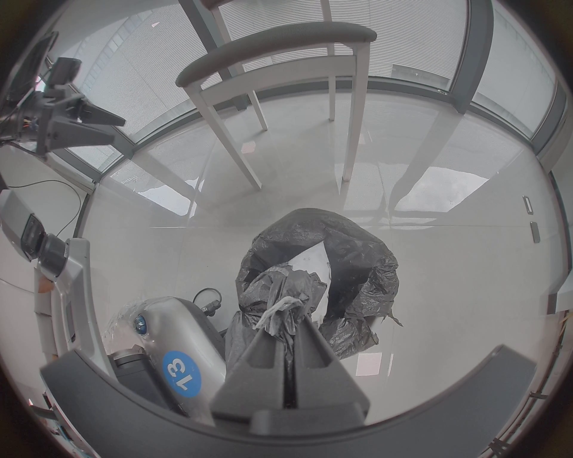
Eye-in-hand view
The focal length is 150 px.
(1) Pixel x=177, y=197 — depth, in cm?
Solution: roughly 69.3 centimeters
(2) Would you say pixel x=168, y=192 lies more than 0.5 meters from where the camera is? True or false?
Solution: true
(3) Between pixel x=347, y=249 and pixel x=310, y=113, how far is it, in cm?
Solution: roughly 77.6 centimeters
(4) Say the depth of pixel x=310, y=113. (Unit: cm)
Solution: roughly 67.4 centimeters
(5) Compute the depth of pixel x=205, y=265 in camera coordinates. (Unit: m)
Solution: roughly 0.531 meters
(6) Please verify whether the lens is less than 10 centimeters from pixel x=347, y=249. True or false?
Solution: false
